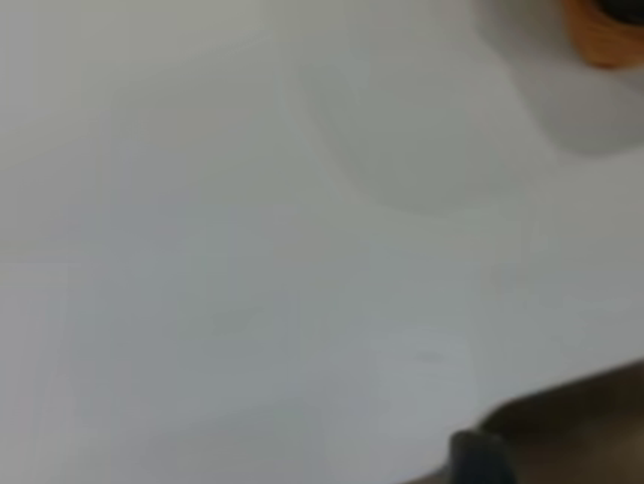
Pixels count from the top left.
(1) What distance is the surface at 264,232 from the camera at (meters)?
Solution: The distance between the lens and the surface at 264,232 is 0.537m.
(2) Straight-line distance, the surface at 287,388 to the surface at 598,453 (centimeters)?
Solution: In the real scene, the surface at 287,388 and the surface at 598,453 are separated by 90.8cm, point to point.
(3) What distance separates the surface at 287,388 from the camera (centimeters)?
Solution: Relative to the camera, the surface at 287,388 sits at a depth of 51.3cm.
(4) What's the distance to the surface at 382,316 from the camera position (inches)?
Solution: From where the picture was taken, the surface at 382,316 is about 20.6in away.
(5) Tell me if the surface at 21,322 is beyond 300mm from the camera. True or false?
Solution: true
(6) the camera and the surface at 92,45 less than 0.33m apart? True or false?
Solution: false
